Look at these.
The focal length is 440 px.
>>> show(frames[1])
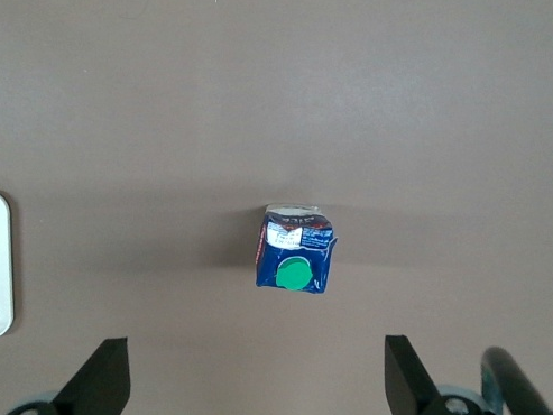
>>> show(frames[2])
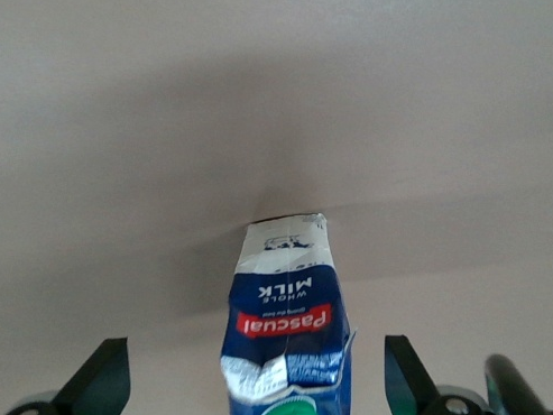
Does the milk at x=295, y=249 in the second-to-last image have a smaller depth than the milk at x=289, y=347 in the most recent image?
No
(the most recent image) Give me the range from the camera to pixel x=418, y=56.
347 mm
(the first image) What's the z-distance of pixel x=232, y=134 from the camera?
598 mm
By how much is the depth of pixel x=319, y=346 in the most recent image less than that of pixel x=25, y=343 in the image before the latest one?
438 mm
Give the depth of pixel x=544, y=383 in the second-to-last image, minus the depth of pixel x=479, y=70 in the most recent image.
296 mm
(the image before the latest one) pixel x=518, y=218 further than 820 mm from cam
No
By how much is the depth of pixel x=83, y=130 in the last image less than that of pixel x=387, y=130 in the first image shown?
204 mm
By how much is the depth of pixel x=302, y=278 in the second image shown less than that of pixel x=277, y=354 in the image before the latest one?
359 mm
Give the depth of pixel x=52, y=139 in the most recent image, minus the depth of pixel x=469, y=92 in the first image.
-186 mm
